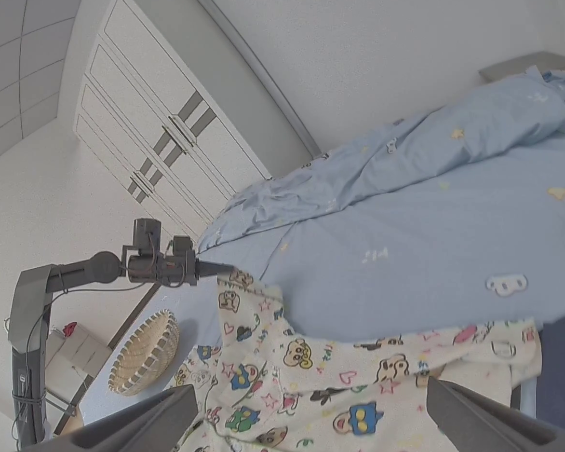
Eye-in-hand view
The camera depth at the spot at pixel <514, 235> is 0.271 m.
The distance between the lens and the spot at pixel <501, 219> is 0.306 m.
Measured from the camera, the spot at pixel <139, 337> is 0.713 m away.
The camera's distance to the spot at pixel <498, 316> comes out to 0.212 m.
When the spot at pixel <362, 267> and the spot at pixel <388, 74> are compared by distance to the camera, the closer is the spot at pixel <362, 267>.
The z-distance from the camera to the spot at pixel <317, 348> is 0.322 m.
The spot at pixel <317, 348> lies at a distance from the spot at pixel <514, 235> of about 0.331 m.
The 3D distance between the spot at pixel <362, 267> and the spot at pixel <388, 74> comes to 1.351 m.
